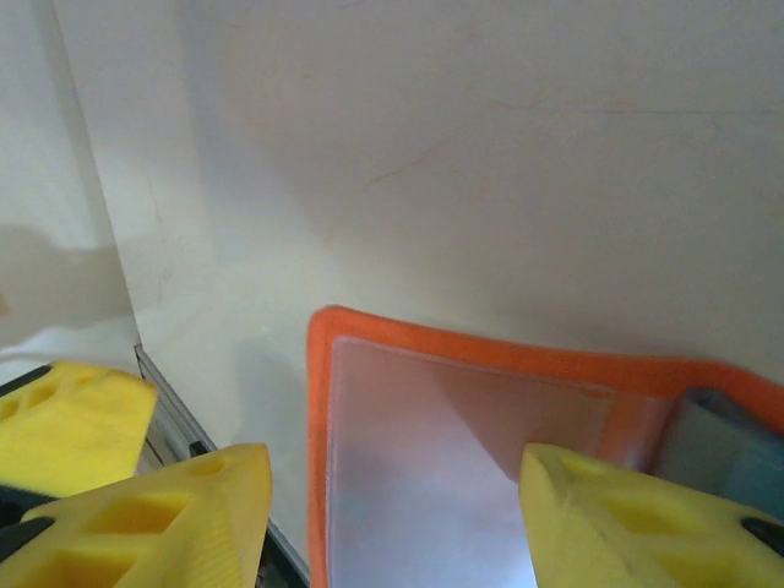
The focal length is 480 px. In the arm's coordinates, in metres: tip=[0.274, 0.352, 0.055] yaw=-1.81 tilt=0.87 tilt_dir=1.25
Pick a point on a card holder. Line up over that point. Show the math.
Card holder: at (490, 368)
Spot straight below the gripper: (502, 402)
Offset right in the picture ≈ -0.005 m
Offset up in the picture ≈ 0.007 m
Picture right, in the arm's axes = (cos(yaw), sin(yaw)) = (cos(-1.81), sin(-1.81)) = (-0.237, -0.972)
Picture up, in the arm's axes = (-sin(yaw), cos(yaw)) = (0.972, -0.237)
Move = offset right * picture right + offset up * picture up = -0.005 * (-0.237, -0.972) + 0.007 * (0.972, -0.237) = (0.008, 0.003) m
New position = tip + move = (0.274, 0.352) + (0.008, 0.003) = (0.282, 0.355) m
Distance to move = sqrt(0.008^2 + 0.003^2) = 0.009 m
Lined up before moving (within 0.02 m)? 0.009 < 0.02, so yes
